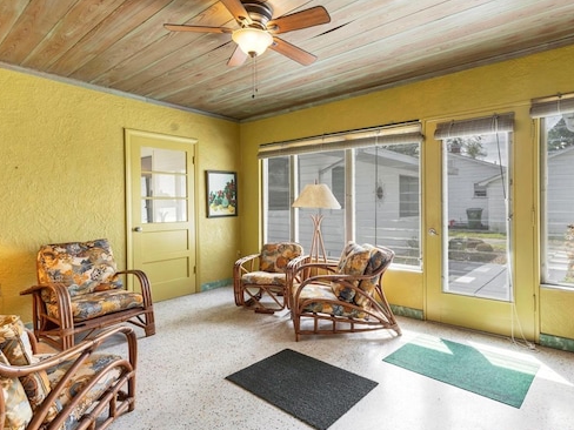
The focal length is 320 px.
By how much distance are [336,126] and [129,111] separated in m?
2.54

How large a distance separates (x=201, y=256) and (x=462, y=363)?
3551 millimetres

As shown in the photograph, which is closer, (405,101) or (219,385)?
(219,385)

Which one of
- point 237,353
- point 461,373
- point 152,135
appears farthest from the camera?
point 152,135

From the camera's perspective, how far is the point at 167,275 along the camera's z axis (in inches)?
175

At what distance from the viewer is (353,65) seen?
3.09 metres

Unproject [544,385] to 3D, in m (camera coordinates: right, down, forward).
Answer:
(1.73, 1.15, 2.06)

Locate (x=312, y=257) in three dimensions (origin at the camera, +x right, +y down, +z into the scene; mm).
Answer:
(319, 513, 3890)

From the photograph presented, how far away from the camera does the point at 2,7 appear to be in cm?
231

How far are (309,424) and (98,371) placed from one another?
1138mm

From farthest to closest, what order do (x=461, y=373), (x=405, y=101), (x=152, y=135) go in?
(x=152, y=135) > (x=405, y=101) > (x=461, y=373)

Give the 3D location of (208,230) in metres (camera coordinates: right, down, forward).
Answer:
(-1.14, 0.23, 4.87)

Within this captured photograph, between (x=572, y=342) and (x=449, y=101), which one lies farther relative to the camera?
(x=449, y=101)

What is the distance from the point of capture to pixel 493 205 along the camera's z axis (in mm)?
2923

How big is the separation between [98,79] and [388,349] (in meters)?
4.00

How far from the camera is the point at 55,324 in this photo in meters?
2.95

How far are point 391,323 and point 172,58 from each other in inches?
126

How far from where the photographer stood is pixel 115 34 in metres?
2.63

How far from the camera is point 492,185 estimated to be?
9.59 ft

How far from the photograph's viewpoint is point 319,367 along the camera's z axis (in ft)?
8.05

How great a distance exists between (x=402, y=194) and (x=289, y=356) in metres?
2.07

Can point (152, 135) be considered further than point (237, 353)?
Yes

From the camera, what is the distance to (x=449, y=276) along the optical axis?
319 centimetres
